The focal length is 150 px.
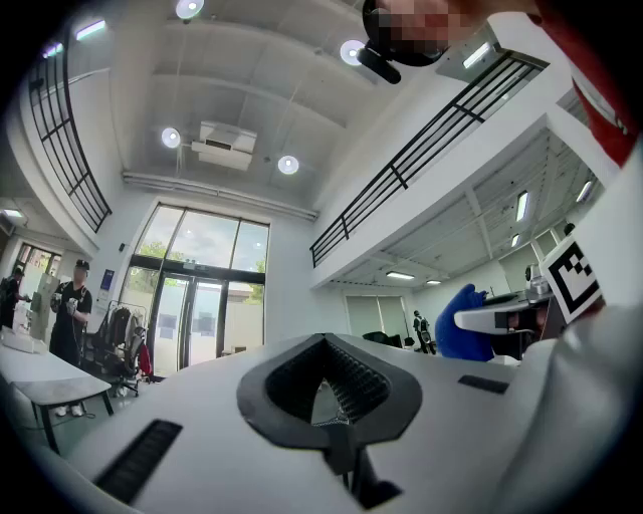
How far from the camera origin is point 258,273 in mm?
3754

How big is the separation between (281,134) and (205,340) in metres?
5.367

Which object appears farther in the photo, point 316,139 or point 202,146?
point 316,139

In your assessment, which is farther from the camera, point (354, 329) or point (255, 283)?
point (354, 329)

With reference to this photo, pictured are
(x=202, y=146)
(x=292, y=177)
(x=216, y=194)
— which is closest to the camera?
(x=202, y=146)

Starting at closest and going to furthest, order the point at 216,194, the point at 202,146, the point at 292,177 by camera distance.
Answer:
the point at 202,146 → the point at 216,194 → the point at 292,177

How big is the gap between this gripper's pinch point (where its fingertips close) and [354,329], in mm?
4697

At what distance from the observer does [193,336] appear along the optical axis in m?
2.437

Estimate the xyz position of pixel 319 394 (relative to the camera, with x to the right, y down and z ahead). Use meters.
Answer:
(-0.049, 2.578, 2.331)

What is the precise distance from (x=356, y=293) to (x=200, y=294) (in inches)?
171.57

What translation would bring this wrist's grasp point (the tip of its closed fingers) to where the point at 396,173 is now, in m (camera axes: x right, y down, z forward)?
(1.222, -1.494, 2.082)

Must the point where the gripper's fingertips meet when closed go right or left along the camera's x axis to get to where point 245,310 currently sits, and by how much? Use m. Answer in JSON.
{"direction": "left", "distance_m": 1.828}

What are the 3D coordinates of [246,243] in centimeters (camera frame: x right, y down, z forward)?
(-212.1, -44.1, 397.4)

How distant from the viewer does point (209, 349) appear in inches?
98.49

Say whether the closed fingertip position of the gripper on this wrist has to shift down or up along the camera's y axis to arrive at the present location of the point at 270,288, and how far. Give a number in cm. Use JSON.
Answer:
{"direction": "down", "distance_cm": 66.4}

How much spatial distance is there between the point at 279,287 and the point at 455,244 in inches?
175.89

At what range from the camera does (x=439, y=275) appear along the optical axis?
4.652 metres

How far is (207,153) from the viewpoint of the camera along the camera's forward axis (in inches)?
110.16

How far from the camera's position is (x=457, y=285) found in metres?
4.785

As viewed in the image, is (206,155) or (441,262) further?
(441,262)

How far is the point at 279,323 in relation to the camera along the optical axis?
129.03 inches

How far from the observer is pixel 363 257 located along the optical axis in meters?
2.685

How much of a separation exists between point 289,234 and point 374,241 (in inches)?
111.07

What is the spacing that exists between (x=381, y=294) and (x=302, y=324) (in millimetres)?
3302

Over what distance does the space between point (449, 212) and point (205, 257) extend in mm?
5245

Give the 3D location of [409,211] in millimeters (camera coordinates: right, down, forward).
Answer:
(1193, -660, 1873)

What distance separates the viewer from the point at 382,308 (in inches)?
205.96
